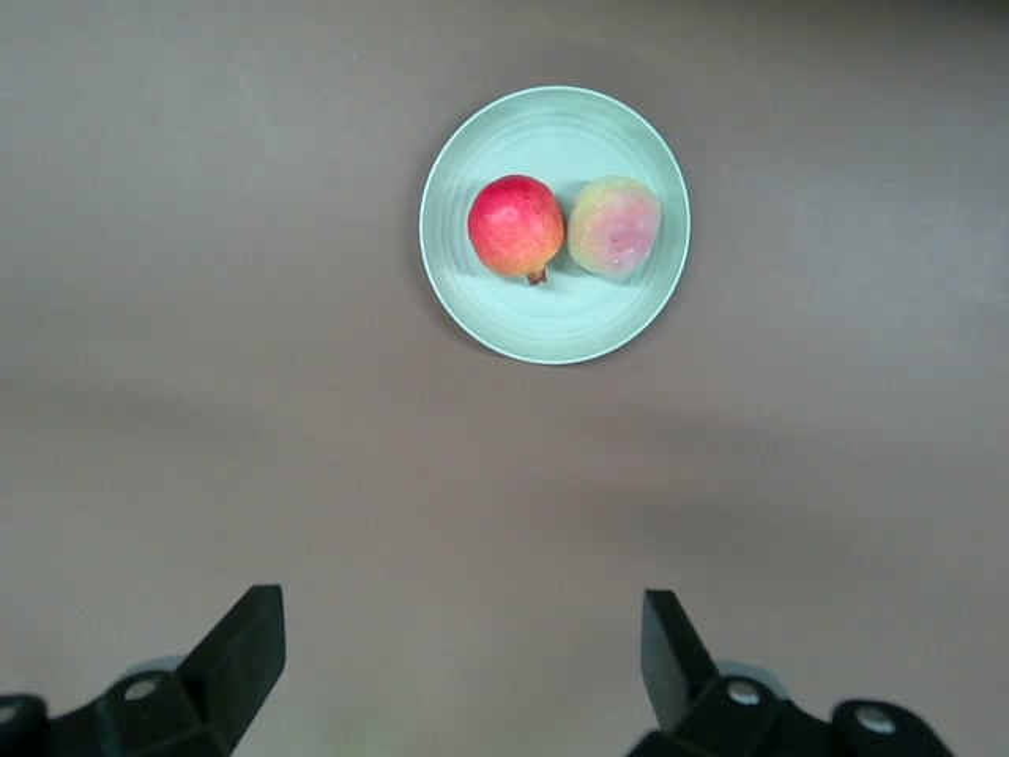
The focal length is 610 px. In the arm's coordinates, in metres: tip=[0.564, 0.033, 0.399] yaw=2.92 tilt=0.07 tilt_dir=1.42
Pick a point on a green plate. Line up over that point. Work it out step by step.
Green plate: at (558, 134)
Where the gripper would land: (489, 365)
Error right in the picture ≈ 0.063 m
Error up in the picture ≈ 0.196 m
Picture right, in the arm's axes = (cos(yaw), sin(yaw)) = (cos(2.92), sin(2.92)) = (-0.976, 0.220)
Picture up, in the arm's axes = (-sin(yaw), cos(yaw)) = (-0.220, -0.976)
Move = error right * picture right + error up * picture up = 0.063 * (-0.976, 0.220) + 0.196 * (-0.220, -0.976) = (-0.105, -0.177) m
Goal = tip + move = (0.564, 0.033) + (-0.105, -0.177) = (0.459, -0.144) m
Length of the move = sqrt((-0.105)^2 + (-0.177)^2) = 0.206 m
Lined up before the move (within 0.02 m)? 0.206 >= 0.02, so no
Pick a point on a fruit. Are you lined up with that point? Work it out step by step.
Fruit: at (516, 221)
Where the gripper would land: (489, 365)
Error right in the picture ≈ 0.024 m
Error up in the picture ≈ 0.121 m
Picture right, in the arm's axes = (cos(yaw), sin(yaw)) = (cos(2.92), sin(2.92)) = (-0.976, 0.220)
Picture up, in the arm's axes = (-sin(yaw), cos(yaw)) = (-0.220, -0.976)
Move = error right * picture right + error up * picture up = 0.024 * (-0.976, 0.220) + 0.121 * (-0.220, -0.976) = (-0.050, -0.113) m
Goal = tip + move = (0.564, 0.033) + (-0.050, -0.113) = (0.514, -0.080) m
Length of the move = sqrt((-0.050)^2 + (-0.113)^2) = 0.124 m
Lined up (within 0.02 m)? 0.124 >= 0.02, so no
